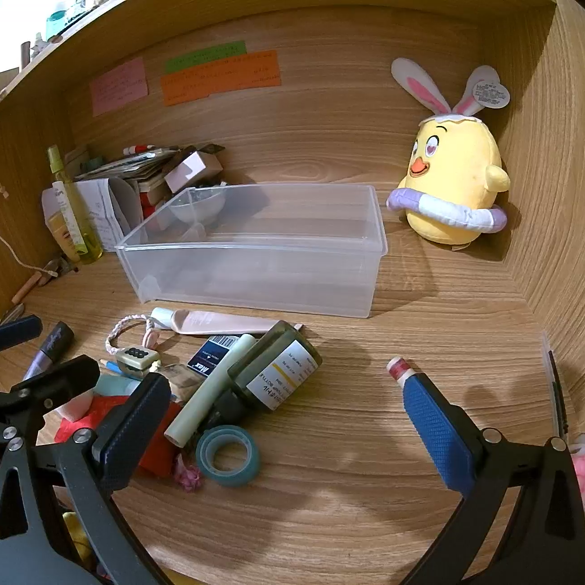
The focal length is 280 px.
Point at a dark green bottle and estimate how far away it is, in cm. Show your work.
Location: (281, 360)
Opposite edges: (234, 364), (276, 408)
Apparent span = √((276 − 234)² + (408 − 364)²) = 61 px
True span ≈ 3.9 cm
Distance = focal length × true span ÷ apparent span = 280 × 3.9 ÷ 61 = 17.9 cm
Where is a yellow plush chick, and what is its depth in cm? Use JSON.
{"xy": [446, 194], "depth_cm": 25.6}
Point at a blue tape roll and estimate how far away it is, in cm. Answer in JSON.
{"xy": [223, 435], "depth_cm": 15.8}
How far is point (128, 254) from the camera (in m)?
0.248
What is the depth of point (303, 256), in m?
0.213
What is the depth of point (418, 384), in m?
0.093
